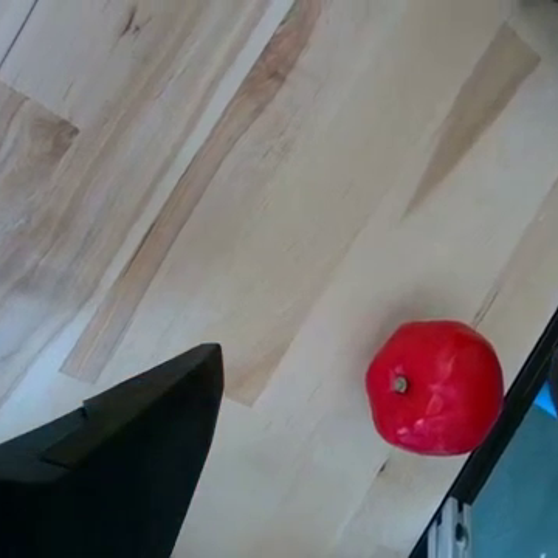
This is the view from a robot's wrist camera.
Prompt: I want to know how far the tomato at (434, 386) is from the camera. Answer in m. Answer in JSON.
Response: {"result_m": 0.226}

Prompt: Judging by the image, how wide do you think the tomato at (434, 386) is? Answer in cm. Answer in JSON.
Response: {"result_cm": 6.5}

